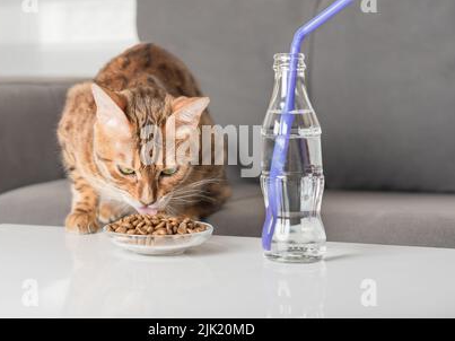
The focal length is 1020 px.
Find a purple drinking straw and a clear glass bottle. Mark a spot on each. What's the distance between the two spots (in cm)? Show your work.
Purple drinking straw: pixel (289, 117), depth ≈ 92.9 cm
Clear glass bottle: pixel (295, 173), depth ≈ 95.0 cm
Difference across the image ≈ 5.1 cm
Depth difference = 95.0 − 92.9 = 2.1 cm
Distance = √(difference across the image² + depth difference²) = √(5.1² + 2.1²) = 5.5 cm
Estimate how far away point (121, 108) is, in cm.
105.7
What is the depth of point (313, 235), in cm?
95.8
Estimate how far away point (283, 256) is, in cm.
94.2
